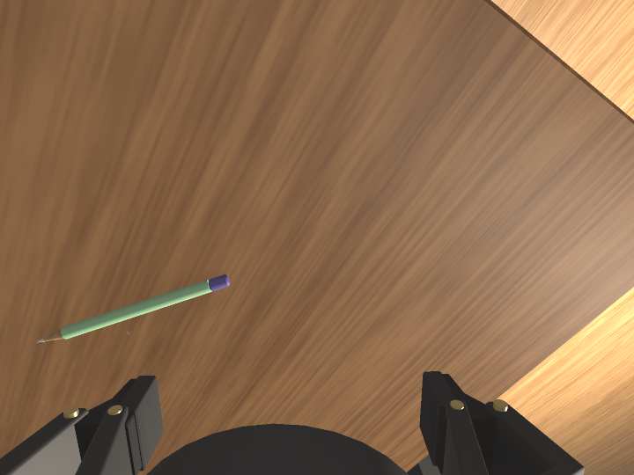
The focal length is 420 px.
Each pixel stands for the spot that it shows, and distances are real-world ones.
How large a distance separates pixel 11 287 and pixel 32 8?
144 millimetres

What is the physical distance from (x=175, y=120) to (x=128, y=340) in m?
0.154

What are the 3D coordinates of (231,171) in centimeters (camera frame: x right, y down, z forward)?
(-4.3, -3.3, 21.3)

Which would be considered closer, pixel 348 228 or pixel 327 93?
pixel 327 93

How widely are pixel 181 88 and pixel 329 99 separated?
67 millimetres

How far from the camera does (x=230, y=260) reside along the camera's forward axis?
25.0 cm

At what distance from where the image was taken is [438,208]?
264 mm

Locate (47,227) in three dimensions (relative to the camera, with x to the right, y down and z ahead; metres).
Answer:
(-0.132, -0.005, 0.208)

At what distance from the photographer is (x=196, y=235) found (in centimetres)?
23.3

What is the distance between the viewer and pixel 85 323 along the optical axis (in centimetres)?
24.7

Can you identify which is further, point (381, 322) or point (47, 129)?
point (381, 322)

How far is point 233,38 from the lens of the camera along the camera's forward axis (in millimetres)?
175

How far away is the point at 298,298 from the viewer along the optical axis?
28.5cm

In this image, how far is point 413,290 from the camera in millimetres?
309

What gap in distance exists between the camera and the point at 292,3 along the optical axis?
17.2 centimetres

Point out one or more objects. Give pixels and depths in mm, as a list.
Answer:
- pen (139, 308): 248 mm

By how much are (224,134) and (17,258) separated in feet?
0.408

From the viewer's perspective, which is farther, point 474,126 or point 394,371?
point 394,371
